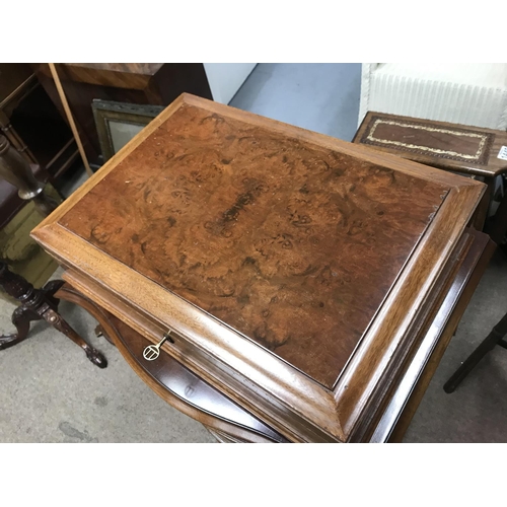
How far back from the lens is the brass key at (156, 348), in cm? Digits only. 63.9
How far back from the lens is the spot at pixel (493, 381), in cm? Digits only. 87.3
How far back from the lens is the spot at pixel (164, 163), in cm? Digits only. 72.4
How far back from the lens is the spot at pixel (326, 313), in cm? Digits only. 58.0
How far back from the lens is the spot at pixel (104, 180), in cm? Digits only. 71.4
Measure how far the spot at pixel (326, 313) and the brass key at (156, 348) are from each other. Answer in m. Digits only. 0.186
